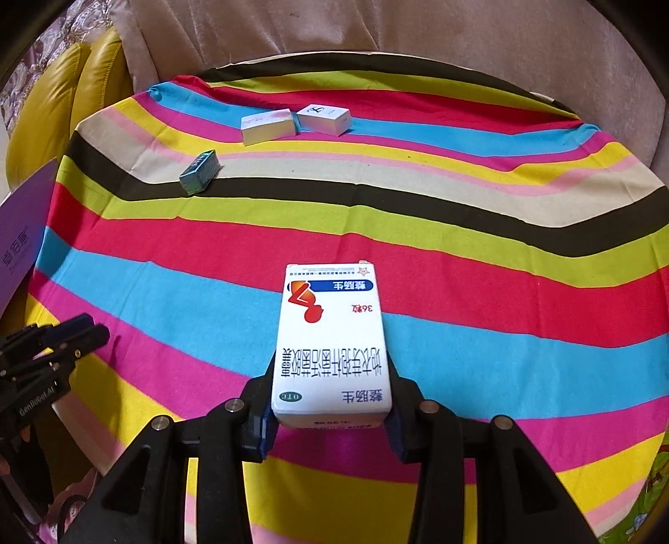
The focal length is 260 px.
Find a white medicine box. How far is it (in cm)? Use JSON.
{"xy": [330, 343], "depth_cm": 8.9}
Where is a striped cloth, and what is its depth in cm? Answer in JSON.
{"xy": [460, 335], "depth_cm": 15.9}
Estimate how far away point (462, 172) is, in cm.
29.4
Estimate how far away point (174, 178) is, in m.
0.32
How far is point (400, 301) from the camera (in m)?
0.18
